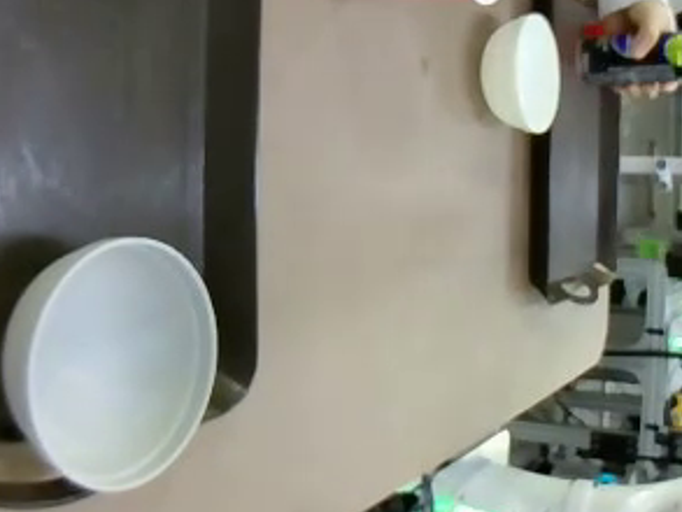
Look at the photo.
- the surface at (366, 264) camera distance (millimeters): 633
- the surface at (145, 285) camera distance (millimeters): 414
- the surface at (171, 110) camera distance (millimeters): 455
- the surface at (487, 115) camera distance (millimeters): 796
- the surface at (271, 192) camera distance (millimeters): 529
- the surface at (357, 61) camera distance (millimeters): 603
